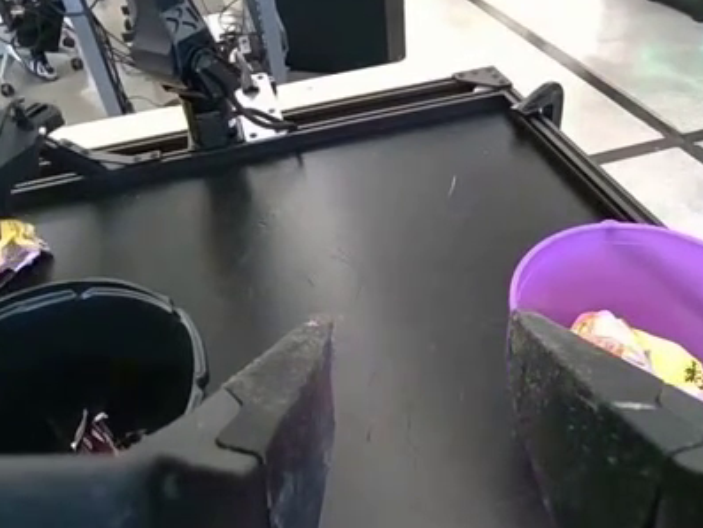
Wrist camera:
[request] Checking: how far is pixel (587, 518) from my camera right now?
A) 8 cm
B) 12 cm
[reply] A
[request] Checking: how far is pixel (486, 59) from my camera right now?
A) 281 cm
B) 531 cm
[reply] A
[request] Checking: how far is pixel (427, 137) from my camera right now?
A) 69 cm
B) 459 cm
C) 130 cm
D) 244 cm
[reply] A
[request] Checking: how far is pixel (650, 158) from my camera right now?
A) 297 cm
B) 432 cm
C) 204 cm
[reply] C
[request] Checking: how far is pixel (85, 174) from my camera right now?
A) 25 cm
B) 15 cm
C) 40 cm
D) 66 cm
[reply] D
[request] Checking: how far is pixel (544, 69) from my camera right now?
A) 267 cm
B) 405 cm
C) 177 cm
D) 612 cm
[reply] A
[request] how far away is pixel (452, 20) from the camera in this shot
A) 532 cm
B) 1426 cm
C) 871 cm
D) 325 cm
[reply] D
